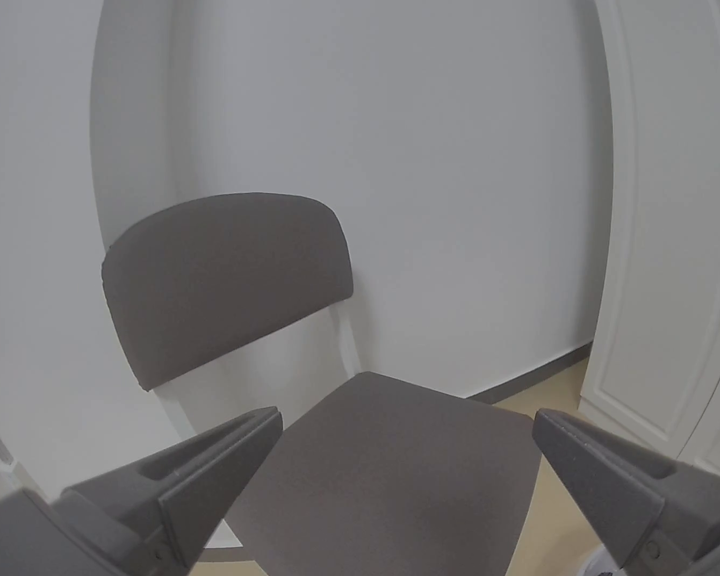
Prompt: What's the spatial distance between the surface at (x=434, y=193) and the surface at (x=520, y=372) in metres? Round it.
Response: 0.75

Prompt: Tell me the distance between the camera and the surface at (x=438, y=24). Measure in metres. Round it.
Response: 0.50

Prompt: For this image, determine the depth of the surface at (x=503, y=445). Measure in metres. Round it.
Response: 0.33

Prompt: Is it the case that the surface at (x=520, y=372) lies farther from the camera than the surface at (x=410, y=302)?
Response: Yep.

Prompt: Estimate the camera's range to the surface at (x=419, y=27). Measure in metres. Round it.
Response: 0.50

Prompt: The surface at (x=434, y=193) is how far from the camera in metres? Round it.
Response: 0.65

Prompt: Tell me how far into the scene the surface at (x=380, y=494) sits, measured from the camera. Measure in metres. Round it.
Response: 0.30

